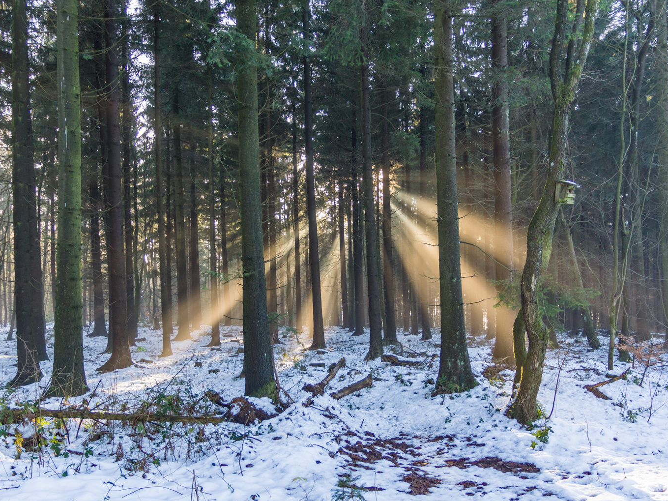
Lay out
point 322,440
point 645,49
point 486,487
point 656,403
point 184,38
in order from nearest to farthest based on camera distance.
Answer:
point 486,487 → point 322,440 → point 656,403 → point 645,49 → point 184,38

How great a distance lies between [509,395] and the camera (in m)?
7.22

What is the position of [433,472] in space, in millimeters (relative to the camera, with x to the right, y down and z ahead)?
(1334, 2969, 4831)

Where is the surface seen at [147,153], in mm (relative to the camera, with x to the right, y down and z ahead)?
(-10075, -5235, 20392)

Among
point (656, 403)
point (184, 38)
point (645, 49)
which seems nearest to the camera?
point (656, 403)

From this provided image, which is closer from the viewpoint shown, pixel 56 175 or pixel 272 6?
pixel 272 6

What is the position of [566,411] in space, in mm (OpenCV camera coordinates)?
(4515, 3123, 6924)

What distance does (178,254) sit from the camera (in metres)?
16.2

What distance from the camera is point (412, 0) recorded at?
920 centimetres

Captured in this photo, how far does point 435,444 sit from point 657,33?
45.5 ft

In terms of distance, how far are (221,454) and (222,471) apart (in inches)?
19.3

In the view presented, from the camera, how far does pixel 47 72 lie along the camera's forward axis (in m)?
11.8

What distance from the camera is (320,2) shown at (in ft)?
43.2

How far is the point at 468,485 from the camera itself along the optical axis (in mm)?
4351

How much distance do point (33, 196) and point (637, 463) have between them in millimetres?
15724

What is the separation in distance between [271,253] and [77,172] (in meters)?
9.80

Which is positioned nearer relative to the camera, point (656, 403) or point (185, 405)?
point (185, 405)

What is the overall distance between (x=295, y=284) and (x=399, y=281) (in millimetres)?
13202

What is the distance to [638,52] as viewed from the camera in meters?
11.1

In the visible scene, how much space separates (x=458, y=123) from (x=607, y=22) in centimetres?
557

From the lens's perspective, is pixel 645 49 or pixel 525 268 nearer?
pixel 525 268

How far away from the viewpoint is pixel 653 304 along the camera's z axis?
22.5 meters

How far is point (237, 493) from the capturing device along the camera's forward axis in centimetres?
378
